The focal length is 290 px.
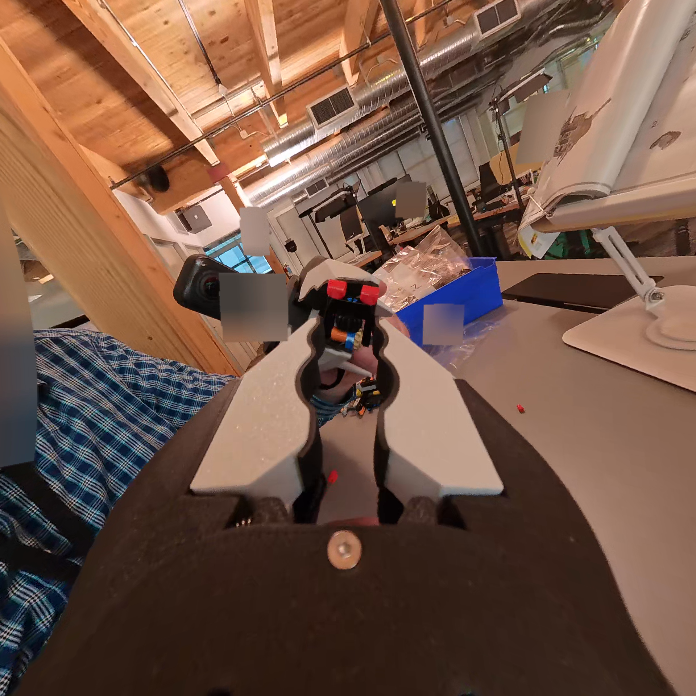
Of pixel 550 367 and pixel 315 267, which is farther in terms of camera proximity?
pixel 550 367

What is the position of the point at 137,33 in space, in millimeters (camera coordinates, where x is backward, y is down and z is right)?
(-2603, -2804, -1873)

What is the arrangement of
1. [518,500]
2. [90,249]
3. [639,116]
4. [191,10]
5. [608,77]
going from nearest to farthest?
[518,500]
[639,116]
[608,77]
[90,249]
[191,10]

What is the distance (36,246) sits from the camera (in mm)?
674

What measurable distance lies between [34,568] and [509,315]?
686mm

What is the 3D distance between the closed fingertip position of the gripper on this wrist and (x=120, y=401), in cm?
36.5

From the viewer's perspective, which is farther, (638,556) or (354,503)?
(354,503)

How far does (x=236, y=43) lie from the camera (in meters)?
3.249

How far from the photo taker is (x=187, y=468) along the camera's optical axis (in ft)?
0.218

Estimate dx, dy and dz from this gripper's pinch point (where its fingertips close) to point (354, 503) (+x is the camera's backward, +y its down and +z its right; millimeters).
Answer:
(-197, 201, 7)

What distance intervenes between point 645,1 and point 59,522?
72.2 centimetres

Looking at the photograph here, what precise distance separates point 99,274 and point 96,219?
12.6 cm

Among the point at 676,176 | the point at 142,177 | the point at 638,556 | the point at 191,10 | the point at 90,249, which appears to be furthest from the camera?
the point at 142,177

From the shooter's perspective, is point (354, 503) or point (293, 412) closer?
point (293, 412)

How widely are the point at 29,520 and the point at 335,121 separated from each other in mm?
5309

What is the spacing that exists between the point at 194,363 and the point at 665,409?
879mm

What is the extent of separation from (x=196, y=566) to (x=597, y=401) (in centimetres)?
39.0

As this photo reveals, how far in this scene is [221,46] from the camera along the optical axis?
3182mm

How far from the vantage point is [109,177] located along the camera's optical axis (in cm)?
373.5

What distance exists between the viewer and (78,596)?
0.154 ft

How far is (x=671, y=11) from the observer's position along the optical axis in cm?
26.4

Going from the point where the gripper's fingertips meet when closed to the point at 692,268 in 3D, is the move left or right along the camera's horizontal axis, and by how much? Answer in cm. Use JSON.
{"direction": "right", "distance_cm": 49.5}

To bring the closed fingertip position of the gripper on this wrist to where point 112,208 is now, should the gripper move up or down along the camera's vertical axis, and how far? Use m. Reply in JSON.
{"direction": "up", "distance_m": 0.342}

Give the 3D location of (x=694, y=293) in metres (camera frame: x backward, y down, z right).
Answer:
(-0.370, -0.069, 0.439)

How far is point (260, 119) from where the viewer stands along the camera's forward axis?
4636mm

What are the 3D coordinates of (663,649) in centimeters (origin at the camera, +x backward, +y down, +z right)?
(-15.9, 16.4, 17.1)

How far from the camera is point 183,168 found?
4.697 metres
